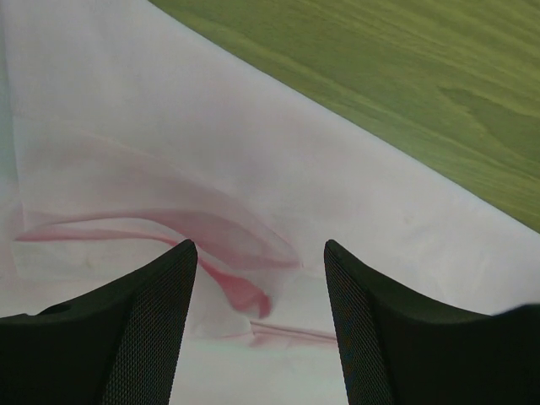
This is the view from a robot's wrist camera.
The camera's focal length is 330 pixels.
What's the straight distance from the point at column 67, row 56 over to the point at column 298, row 125? [meters]
~0.134 m

Please compute the straight-line distance between the point at column 184, row 218 and the point at column 314, row 93. [meters]
~0.113 m

Based on this photo, what's the distance between the point at column 511, row 153 and the point at column 257, row 294? [meters]
~0.218 m

please estimate depth for the point at column 298, row 125
[meters]
~0.209 m

